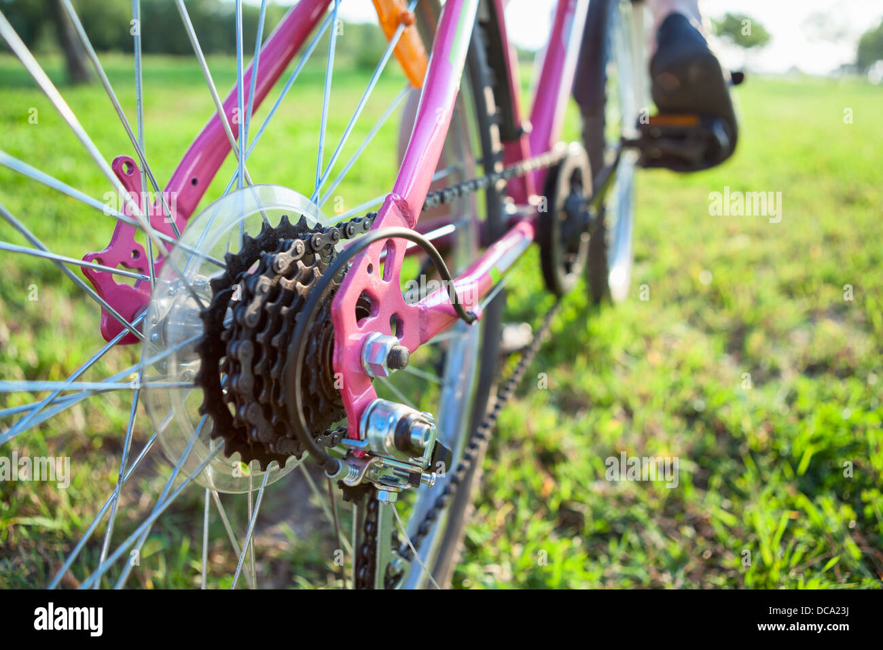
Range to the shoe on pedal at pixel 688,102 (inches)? 37.1 in from the camera.
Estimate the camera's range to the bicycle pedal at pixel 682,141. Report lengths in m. The depth is 0.952 m.
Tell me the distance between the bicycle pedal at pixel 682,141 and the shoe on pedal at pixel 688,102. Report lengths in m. Approximately 0.039 m.
